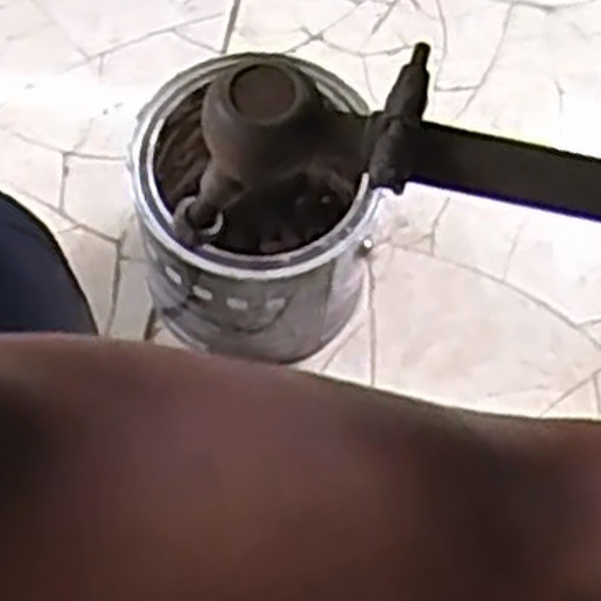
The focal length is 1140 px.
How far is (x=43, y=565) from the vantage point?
0.187 metres

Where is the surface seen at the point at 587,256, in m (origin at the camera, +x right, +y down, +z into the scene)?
(0.198, -0.031, 0.796)

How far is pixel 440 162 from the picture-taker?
37.7 centimetres

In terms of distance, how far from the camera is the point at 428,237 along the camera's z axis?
82.1 centimetres

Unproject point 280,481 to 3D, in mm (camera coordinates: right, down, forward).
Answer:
(-4, 35, 226)

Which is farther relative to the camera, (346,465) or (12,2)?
(12,2)

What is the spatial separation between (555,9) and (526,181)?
0.549m

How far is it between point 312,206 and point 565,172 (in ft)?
1.426

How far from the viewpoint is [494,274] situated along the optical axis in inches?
31.95

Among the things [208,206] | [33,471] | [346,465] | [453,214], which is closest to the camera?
[33,471]

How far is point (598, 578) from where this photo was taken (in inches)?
12.82

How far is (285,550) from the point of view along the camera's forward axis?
22.4 cm

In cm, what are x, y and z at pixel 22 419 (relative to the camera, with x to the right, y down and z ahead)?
(-4.7, 2.0, 19.2)

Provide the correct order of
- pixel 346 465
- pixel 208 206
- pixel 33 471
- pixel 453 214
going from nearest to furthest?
pixel 33 471 → pixel 346 465 → pixel 208 206 → pixel 453 214

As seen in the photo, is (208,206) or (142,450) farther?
(208,206)

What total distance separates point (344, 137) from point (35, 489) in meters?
0.219

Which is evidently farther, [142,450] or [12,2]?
[12,2]

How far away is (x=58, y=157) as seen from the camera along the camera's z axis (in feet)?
2.702

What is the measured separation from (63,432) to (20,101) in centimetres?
68.9

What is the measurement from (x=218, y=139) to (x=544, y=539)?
16.9cm

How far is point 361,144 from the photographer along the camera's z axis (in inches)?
15.01

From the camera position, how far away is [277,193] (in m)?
0.798

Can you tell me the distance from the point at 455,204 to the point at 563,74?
0.467ft
